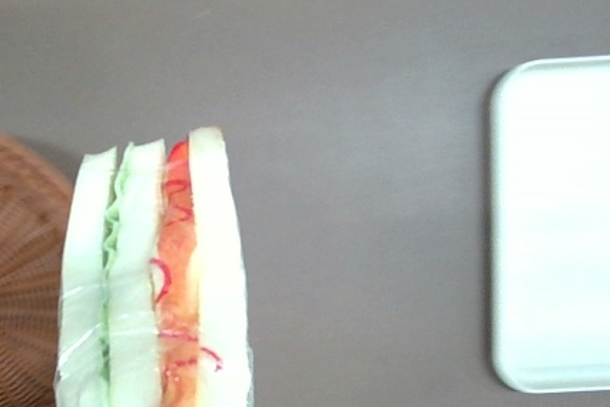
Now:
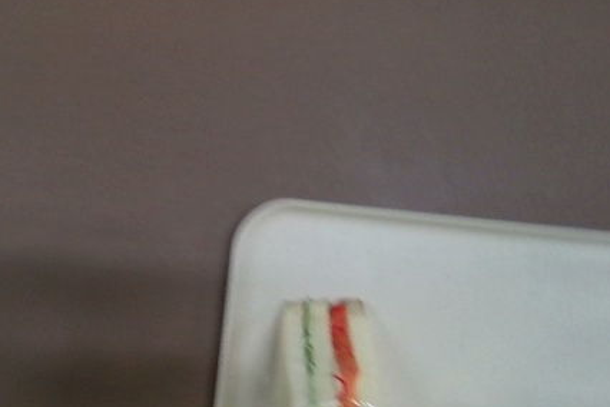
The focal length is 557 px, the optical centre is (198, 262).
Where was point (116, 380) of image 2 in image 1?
[405, 224]
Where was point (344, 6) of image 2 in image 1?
out of view
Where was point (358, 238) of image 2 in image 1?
[584, 79]
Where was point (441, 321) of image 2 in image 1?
out of view
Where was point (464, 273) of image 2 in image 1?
out of view
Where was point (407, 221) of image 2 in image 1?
out of view
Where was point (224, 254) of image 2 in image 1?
[478, 110]
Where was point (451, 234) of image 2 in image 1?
out of view
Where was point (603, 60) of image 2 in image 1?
out of view
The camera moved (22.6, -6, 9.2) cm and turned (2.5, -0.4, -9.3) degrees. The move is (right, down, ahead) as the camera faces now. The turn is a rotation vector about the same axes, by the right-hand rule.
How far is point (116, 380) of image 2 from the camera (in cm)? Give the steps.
Match in image 1: (405, 224)
Lens distortion: small
With the camera's turn undone = (405, 224) rotated by (-2.5, 0.4, 9.3) degrees = (411, 282)
Shift in x = 411 − 116 = 295 px
Pixels from centre = 411 − 198 = 213 px
Depth = (focal length × move right − pixels from centre × move ahead) ÷ shift = (557 × 22.6 − 213 × 9.2) ÷ 295 = (12588.2 − 1959.6) ÷ 295 = 10628.6 ÷ 295 = 36.0 cm
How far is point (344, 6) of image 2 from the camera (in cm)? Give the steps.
Match in image 1: out of view, so can't triangulate
Depth ≈ 34.2 cm
